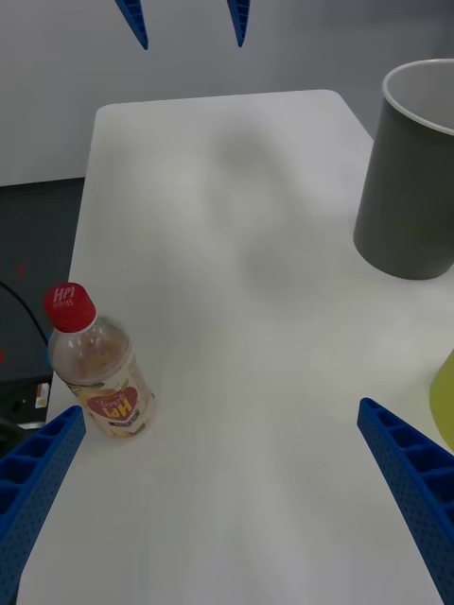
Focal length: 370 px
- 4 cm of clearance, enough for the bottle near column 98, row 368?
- No
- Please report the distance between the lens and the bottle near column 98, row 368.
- The bottle near column 98, row 368 has a depth from the camera of 0.291 m.
